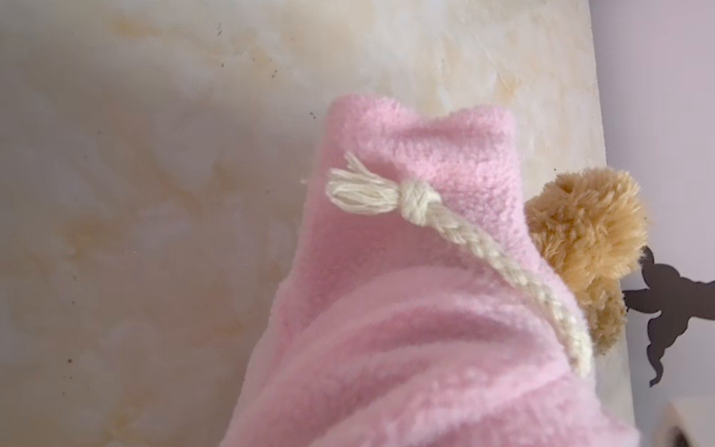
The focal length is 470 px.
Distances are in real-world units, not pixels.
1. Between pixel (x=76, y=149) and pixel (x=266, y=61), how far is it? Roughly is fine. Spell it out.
Four inches
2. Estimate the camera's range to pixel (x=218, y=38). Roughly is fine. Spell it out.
Eight inches
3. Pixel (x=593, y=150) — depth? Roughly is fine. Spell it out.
Twenty-four inches
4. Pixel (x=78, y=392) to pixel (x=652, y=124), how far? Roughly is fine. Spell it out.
Thirty inches
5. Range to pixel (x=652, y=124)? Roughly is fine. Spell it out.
Twenty-six inches
